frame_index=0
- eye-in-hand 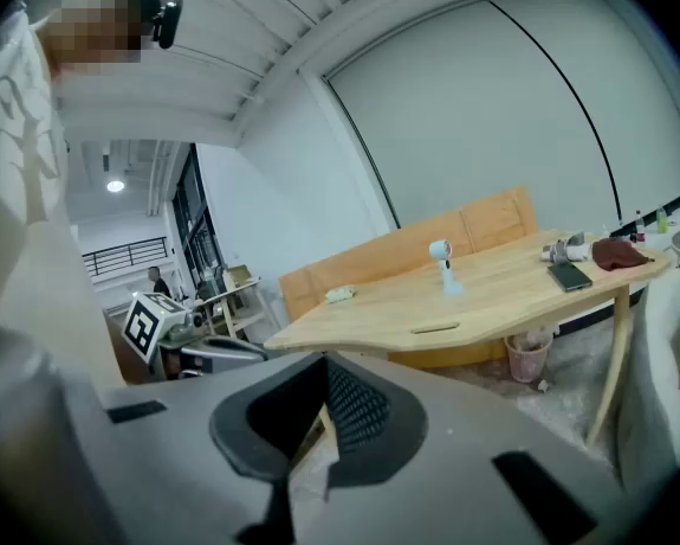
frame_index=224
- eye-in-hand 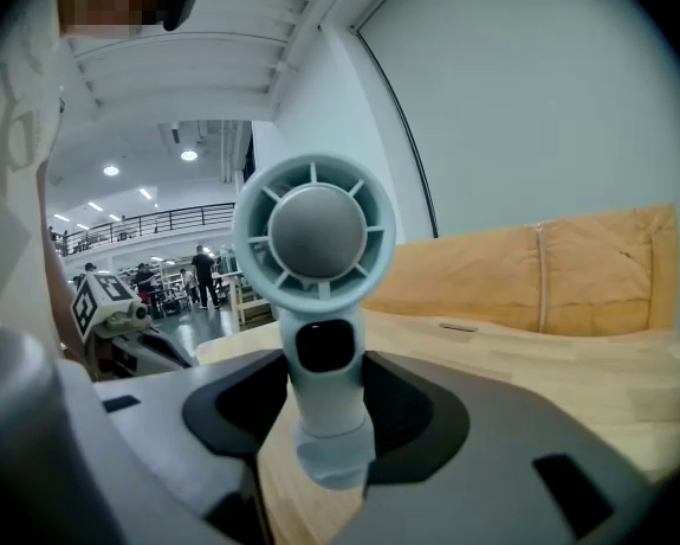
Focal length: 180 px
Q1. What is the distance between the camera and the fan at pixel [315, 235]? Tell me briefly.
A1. Close to 0.07 m.

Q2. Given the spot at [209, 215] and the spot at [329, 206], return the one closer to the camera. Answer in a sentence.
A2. The spot at [329, 206] is closest.

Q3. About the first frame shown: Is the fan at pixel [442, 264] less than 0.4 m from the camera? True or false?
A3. false

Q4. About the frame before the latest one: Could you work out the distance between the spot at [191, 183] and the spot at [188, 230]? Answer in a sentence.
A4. My estimate is 1.23 m.

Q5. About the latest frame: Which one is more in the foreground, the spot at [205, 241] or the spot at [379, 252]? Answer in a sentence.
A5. That's the spot at [379, 252].

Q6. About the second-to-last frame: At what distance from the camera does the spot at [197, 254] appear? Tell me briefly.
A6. Close to 3.80 m.

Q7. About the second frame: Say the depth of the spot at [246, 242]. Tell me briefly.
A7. Roughly 0.07 m.

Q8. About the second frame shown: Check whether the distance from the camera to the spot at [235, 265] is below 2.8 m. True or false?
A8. true

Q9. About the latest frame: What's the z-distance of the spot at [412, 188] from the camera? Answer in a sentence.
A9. The depth is 0.76 m.

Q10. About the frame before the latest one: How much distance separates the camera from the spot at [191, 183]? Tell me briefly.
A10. Around 3.17 m.

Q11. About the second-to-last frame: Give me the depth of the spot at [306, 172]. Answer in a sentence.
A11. The camera is 1.37 m from the spot at [306, 172].

